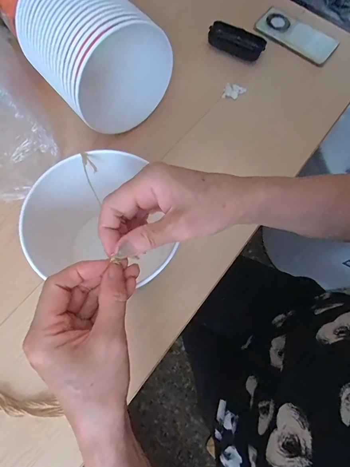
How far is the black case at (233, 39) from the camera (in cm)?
57.0
